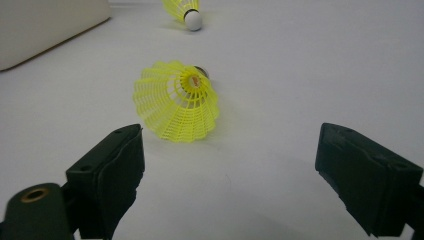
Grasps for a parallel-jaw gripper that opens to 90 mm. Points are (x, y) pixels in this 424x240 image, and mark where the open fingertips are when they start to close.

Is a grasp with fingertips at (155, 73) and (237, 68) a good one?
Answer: No

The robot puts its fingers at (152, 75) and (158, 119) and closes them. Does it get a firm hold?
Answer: Yes

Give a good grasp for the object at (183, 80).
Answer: [[124, 106], [224, 85]]

